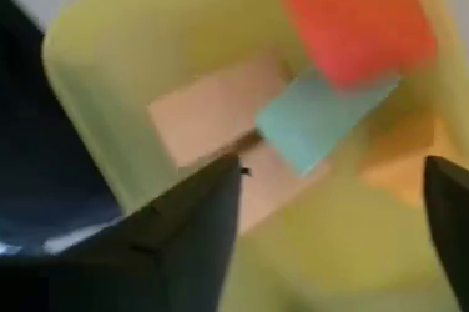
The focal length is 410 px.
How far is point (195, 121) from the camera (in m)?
0.158
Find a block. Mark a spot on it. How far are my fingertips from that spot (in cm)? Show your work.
Where the fingertips would meet: pixel (336, 170), depth ≈ 10.9 cm
Block: pixel (205, 114), depth ≈ 15.8 cm
Forward = object depth − fingertip depth = 15.8 − 10.9 = 4.9 cm
Right of the fingertips ≈ -4.6 cm
Down from the fingertips ≈ -1.4 cm
Distance = √(forward² + right² + down²) = √(4.9² + (-4.6)² + (-1.4)²) = 6.9 cm
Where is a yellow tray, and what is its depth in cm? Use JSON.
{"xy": [336, 266], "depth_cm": 20.0}
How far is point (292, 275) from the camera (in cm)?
20.1
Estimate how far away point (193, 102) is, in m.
0.157
